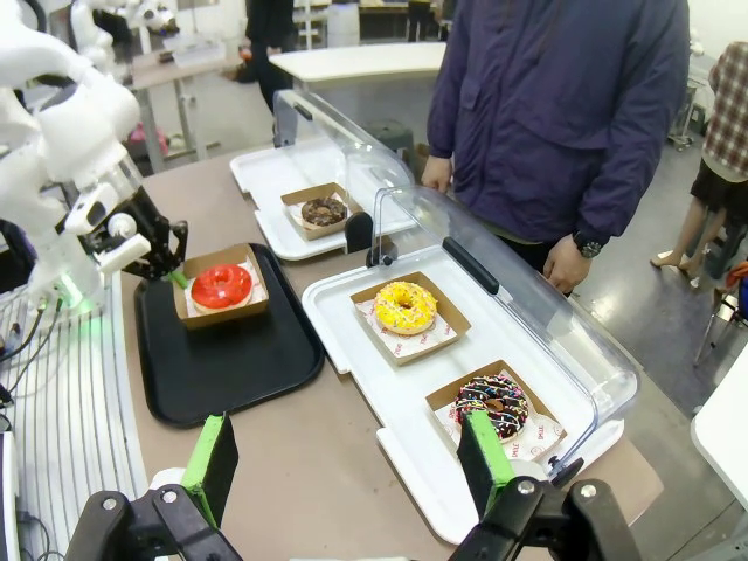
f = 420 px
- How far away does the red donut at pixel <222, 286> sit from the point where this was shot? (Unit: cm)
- ~60.1 cm
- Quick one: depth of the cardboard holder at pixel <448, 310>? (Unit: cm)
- ~63.5 cm
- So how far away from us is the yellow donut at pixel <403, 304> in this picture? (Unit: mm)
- ~639 mm
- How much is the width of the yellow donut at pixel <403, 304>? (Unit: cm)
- ~9.0 cm
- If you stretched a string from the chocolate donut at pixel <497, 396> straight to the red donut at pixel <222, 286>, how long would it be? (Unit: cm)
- ~41.4 cm
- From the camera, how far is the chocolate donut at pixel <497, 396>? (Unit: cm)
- ~50.2 cm
